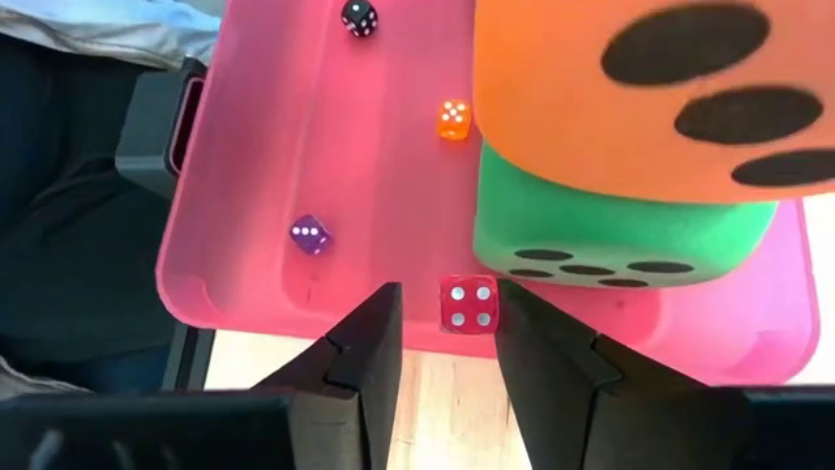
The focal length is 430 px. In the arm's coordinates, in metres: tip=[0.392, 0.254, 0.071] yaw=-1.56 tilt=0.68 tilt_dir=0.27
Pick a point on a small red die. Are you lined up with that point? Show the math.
Small red die: pixel (467, 291)
Spot straight below the gripper: (455, 305)
Error right in the image ≈ 0.003 m
Error up in the image ≈ 0.003 m
Image right, in the arm's axes = (cos(yaw), sin(yaw)) = (cos(-1.56), sin(-1.56)) = (0.011, -1.000)
Image up, in the arm's axes = (-sin(yaw), cos(yaw)) = (1.000, 0.011)
Move = error right * image right + error up * image up = 0.003 * (0.011, -1.000) + 0.003 * (1.000, 0.011) = (0.003, -0.003) m
Target = tip + move = (0.392, 0.254) + (0.003, -0.003) = (0.395, 0.251) m
Length of the move = sqrt(0.003^2 + (-0.003)^2) = 0.004 m
Lined up (within 0.02 m)? 0.004 < 0.02, so yes
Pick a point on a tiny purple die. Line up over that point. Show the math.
Tiny purple die: pixel (308, 234)
Spot straight below the gripper: (455, 305)
Error right in the image ≈ -0.071 m
Error up in the image ≈ 0.040 m
Image right, in the arm's axes = (cos(yaw), sin(yaw)) = (cos(-1.56), sin(-1.56)) = (0.011, -1.000)
Image up, in the arm's axes = (-sin(yaw), cos(yaw)) = (1.000, 0.011)
Move = error right * image right + error up * image up = -0.071 * (0.011, -1.000) + 0.040 * (1.000, 0.011) = (0.039, 0.071) m
Target = tip + move = (0.392, 0.254) + (0.039, 0.071) = (0.431, 0.325) m
Length of the move = sqrt(0.039^2 + 0.071^2) = 0.081 m
Lined up to begin with (within 0.02 m)? 0.081 >= 0.02, so no
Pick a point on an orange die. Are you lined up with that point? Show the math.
Orange die: pixel (457, 111)
Spot straight below the gripper: (455, 305)
Error right in the image ≈ -0.004 m
Error up in the image ≈ 0.096 m
Image right, in the arm's axes = (cos(yaw), sin(yaw)) = (cos(-1.56), sin(-1.56)) = (0.011, -1.000)
Image up, in the arm's axes = (-sin(yaw), cos(yaw)) = (1.000, 0.011)
Move = error right * image right + error up * image up = -0.004 * (0.011, -1.000) + 0.096 * (1.000, 0.011) = (0.096, 0.005) m
Target = tip + move = (0.392, 0.254) + (0.096, 0.005) = (0.488, 0.259) m
Length of the move = sqrt(0.096^2 + 0.005^2) = 0.096 m
Lined up (within 0.02 m)? 0.096 >= 0.02, so no
